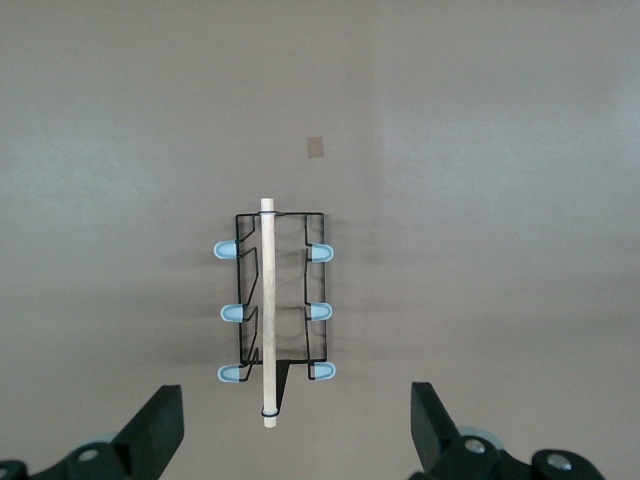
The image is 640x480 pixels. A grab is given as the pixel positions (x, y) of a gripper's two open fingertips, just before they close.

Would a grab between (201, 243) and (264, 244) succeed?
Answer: Yes

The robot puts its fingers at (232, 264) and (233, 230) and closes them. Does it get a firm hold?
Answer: Yes

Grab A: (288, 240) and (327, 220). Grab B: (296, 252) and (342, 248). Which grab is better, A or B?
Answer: B

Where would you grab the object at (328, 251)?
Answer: [[319, 233], [319, 267]]

